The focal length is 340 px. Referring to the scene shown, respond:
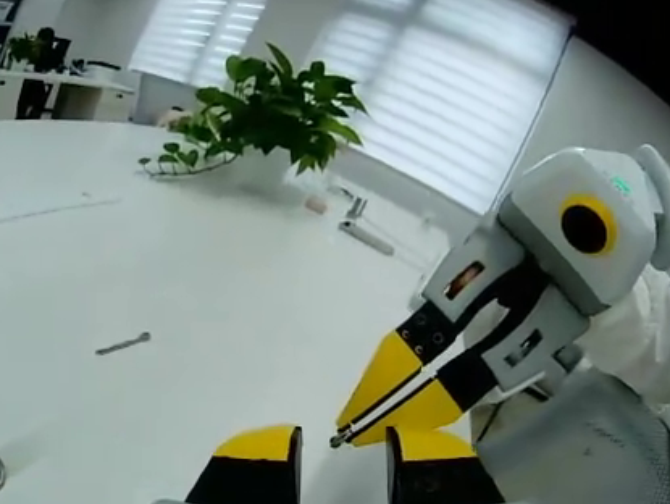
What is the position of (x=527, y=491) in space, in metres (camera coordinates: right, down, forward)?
(0.168, 0.205, 0.209)

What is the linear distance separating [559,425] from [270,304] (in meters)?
0.33

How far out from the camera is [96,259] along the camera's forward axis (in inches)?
11.83

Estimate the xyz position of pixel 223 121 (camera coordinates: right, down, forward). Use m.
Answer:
(-0.247, -0.293, 0.699)

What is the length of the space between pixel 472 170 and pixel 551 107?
30.96 inches

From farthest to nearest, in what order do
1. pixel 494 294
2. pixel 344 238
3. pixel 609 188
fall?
pixel 344 238 → pixel 494 294 → pixel 609 188

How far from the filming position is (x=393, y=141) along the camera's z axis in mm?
2283

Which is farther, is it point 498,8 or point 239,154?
point 498,8

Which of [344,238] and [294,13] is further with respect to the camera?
[294,13]

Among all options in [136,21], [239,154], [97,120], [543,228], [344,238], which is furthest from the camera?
[136,21]

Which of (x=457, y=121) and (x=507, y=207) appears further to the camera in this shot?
(x=457, y=121)

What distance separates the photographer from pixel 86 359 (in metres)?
0.19

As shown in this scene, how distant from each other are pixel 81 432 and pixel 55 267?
0.19 meters

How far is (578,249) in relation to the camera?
0.392ft

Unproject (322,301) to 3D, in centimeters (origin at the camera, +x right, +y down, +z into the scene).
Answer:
(-1.7, 6.5, 45.4)

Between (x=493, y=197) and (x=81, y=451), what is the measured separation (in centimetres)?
239.5

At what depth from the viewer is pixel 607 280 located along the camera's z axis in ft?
0.37

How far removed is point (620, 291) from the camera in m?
0.11

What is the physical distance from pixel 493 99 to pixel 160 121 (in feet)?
6.74

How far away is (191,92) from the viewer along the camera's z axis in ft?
4.93

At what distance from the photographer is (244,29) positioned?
2526 millimetres

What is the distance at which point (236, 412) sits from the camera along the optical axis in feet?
0.74

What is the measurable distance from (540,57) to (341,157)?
1.70 metres
